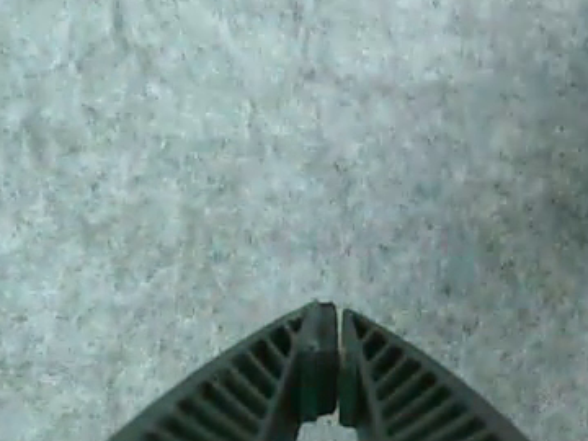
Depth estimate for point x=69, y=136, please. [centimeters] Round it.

It's 24 cm away.

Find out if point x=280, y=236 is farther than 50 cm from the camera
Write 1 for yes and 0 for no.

0

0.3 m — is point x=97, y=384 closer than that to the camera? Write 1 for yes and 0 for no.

1

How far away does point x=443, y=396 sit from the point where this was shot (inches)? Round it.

About 4 in from the camera.

